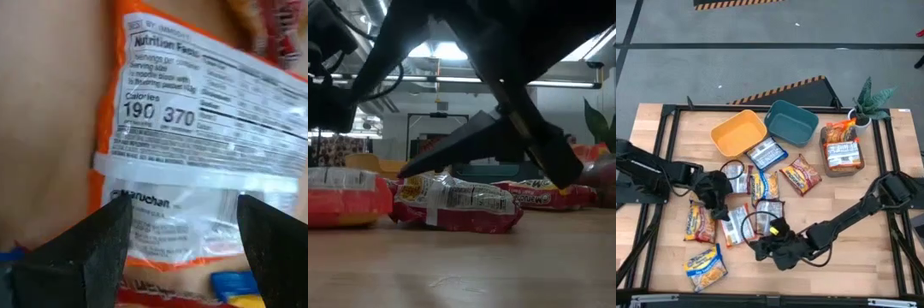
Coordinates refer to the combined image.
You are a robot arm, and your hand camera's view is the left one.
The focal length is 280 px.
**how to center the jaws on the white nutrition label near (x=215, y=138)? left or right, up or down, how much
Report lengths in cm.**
1.4 right, 2.3 up

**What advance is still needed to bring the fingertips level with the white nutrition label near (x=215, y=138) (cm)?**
1.4

